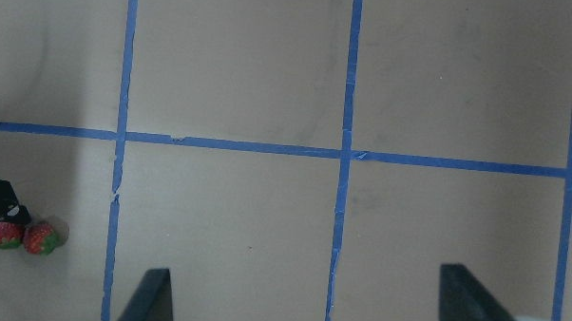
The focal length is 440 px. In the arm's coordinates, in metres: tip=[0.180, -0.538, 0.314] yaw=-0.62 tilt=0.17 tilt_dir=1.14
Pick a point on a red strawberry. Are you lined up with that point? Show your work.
Red strawberry: pixel (7, 235)
Spot straight below the gripper: (293, 189)
Error right in the picture: about -0.301 m
Error up in the picture: about -0.042 m
Picture right, in the arm's axes = (cos(yaw), sin(yaw)) = (cos(-0.62), sin(-0.62)) = (0.814, -0.581)
Picture up, in the arm's axes = (-sin(yaw), cos(yaw)) = (0.581, 0.814)
Move = error right * picture right + error up * picture up = -0.301 * (0.814, -0.581) + (-0.042) * (0.581, 0.814) = (-0.269, 0.141) m
Target = tip + move = (0.180, -0.538) + (-0.269, 0.141) = (-0.089, -0.397) m
Distance to move = sqrt((-0.269)^2 + 0.141^2) = 0.304 m
Lined up (within 0.02 m)? 0.304 >= 0.02, so no
